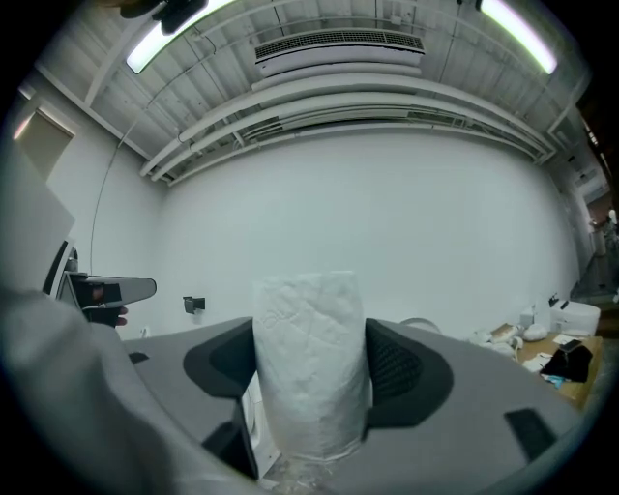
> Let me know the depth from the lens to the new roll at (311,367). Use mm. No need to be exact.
64mm
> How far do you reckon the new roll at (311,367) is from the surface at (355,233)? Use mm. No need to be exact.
918mm
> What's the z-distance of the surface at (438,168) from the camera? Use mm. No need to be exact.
916mm
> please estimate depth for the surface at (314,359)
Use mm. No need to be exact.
66mm
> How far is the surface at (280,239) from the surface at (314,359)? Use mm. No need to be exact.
983mm
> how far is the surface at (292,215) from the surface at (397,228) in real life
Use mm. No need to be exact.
736mm
